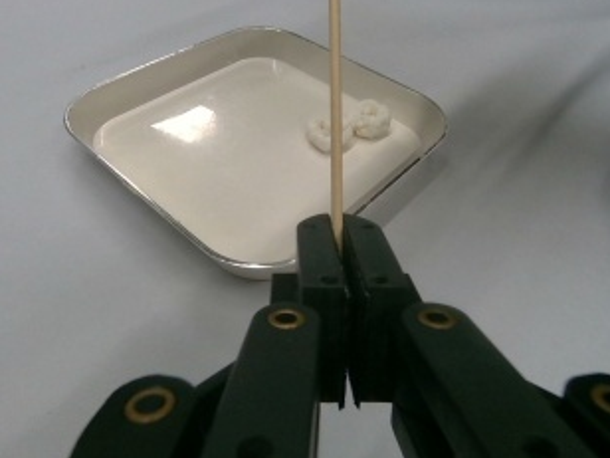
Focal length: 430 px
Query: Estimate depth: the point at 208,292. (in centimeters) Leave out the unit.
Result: 16.5
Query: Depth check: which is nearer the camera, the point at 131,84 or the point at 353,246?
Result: point at 353,246
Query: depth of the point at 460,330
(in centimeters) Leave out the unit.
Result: 6.6
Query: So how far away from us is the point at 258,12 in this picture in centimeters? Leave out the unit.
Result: 33.3
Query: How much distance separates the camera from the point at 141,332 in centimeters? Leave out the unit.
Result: 15.2
